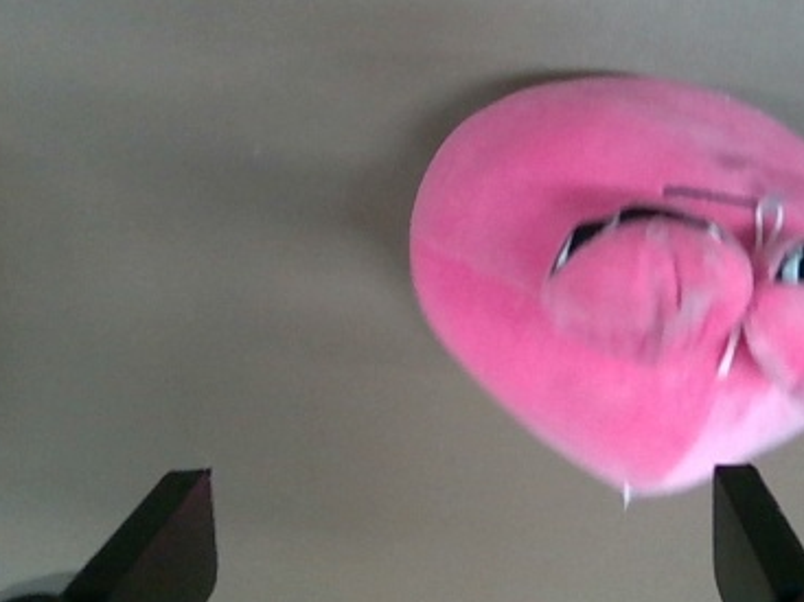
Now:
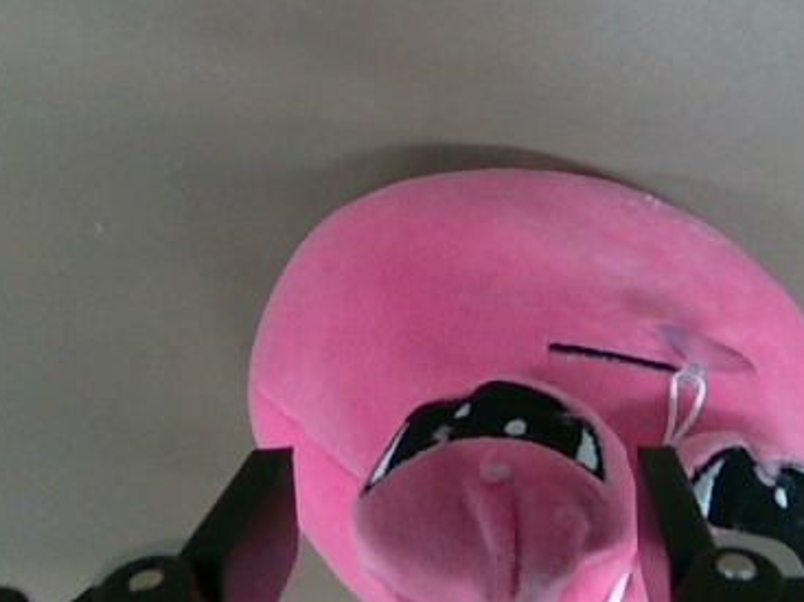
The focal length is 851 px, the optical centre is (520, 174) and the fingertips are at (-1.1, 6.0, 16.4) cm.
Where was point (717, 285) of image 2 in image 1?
[782, 152]
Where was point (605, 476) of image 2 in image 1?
[728, 249]
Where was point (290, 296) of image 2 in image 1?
[447, 170]
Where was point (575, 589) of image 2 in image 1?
[717, 315]
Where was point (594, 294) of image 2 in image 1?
[692, 155]
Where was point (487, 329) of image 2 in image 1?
[615, 180]
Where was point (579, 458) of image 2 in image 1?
[710, 234]
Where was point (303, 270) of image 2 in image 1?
[455, 151]
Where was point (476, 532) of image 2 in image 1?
[648, 275]
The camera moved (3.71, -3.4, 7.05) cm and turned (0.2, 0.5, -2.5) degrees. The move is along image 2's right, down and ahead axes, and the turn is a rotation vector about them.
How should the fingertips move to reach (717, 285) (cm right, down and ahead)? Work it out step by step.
Match in image 1: (782, 152)
Lens distortion: small
Corrected for the turn = (782, 152) rotated by (-0.2, -0.5, 2.5) degrees = (775, 166)
Shift in y = 166 - 285 = -119 px
Pixels from centre = 166 - 174 = -8 px
Depth = (focal length * move down - pixels from centre * move ahead) / shift = (851 * (-3.4) - (-8) * 7.05) / (-119) = (-2893.4 - (-56.4)) / (-119) = -2837 / (-119) = 23.8 cm
Right of the camera = (x - centre x) * depth / focal length = (717 - 520) * 23.8 / 851 = 5.5 cm
Down from the camera = (y - centre y) * depth / focal length = (285 - 174) * 23.8 / 851 = 3.1 cm
Offset = (right, down, depth) - fingertips = (5.5, 3.1, 23.8) - (-1.1, 6.0, 16.4) = (6.6, -2.9, 7.4) cm
Would closing now pinch that exact spot? no
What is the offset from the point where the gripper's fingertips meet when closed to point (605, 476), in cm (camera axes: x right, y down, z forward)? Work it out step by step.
Match in image 1: (728, 249)
Lens distortion: small
Corrected for the turn = (728, 249) rotated by (-0.2, -0.5, 2.5) degrees = (717, 261)
Shift in y = 261 - 476 = -215 px
Pixels from centre = 261 - 174 = 87 px
Depth = (focal length * move down - pixels from centre * move ahead) / shift = (851 * (-3.4) - 87 * 7.05) / (-215) = (-2893.4 - 613.35) / (-215) = -3506.75 / (-215) = 16.3 cm
Right of the camera = (x - centre x) * depth / focal length = (605 - 520) * 16.3 / 851 = 1.6 cm
Down from the camera = (y - centre y) * depth / focal length = (476 - 174) * 16.3 / 851 = 5.8 cm
Offset = (right, down, depth) - fingertips = (1.6, 5.8, 16.3) - (-1.1, 6.0, 16.4) = (2.7, -0.2, -0.1) cm
Would closing now pinch that exact spot? maybe
